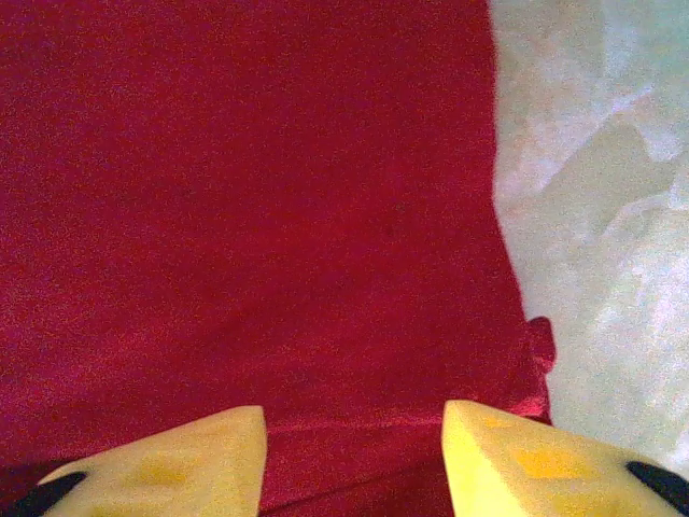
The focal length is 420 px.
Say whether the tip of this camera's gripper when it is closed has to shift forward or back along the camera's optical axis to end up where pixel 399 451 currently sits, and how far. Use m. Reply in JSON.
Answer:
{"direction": "forward", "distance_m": 0.030}

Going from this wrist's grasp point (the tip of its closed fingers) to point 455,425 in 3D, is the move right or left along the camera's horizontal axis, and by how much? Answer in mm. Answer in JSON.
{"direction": "right", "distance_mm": 20}

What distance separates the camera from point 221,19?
96mm

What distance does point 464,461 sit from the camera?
0.258 feet

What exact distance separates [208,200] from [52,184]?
0.116 feet

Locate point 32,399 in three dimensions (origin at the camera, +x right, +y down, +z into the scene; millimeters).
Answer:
(-80, 35, 105)

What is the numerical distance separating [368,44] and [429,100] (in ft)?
0.069

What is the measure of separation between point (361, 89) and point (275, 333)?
67 mm

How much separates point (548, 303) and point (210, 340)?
10.0 cm

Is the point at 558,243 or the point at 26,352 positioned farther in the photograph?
the point at 558,243

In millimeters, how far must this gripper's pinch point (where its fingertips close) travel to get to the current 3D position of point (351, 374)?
25

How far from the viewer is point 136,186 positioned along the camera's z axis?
101 mm

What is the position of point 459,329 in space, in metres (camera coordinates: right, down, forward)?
(0.032, 0.020, 0.119)

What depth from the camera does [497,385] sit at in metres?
0.124

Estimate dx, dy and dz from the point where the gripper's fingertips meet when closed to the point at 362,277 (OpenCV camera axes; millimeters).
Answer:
(2, -31, 23)

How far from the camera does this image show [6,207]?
0.096 metres

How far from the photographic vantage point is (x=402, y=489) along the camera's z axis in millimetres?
126

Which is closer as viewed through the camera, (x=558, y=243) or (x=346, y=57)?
(x=346, y=57)

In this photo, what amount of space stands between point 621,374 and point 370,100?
0.397 feet

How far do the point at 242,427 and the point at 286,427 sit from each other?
42 millimetres

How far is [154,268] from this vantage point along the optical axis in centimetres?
10.6

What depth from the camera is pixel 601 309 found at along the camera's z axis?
0.133 metres

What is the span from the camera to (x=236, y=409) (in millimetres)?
87

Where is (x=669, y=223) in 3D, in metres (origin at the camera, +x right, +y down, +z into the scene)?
(0.102, -0.011, 0.131)
